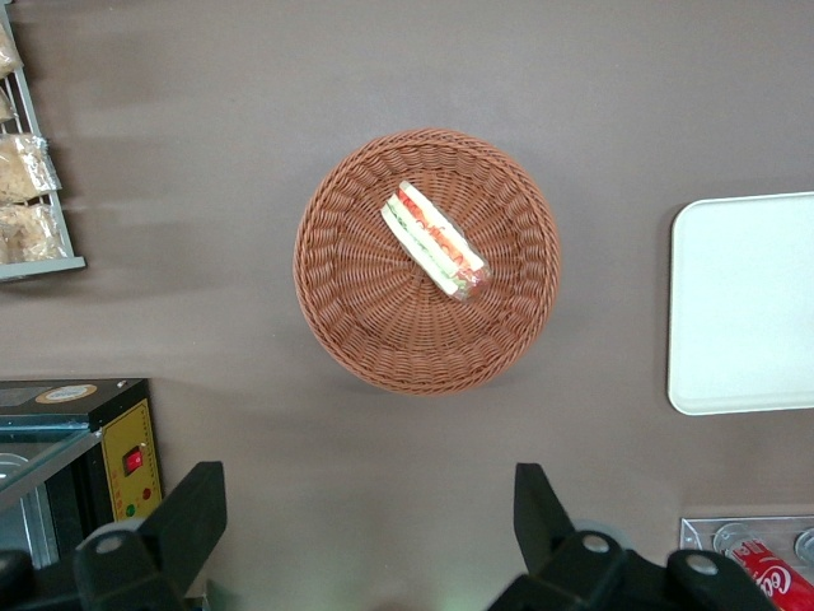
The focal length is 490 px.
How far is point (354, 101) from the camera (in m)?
0.562
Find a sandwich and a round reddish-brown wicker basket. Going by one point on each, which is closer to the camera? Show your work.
Sandwich: at (435, 243), depth ~ 49.0 cm
Round reddish-brown wicker basket: at (363, 307), depth ~ 59.6 cm
Depths: 49.0 < 59.6
Closer: sandwich
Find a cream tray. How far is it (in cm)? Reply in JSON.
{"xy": [744, 307], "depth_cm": 59.5}
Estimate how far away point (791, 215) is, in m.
0.573
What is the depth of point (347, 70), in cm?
55.6
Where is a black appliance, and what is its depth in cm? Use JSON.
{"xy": [116, 446], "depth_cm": 55.5}
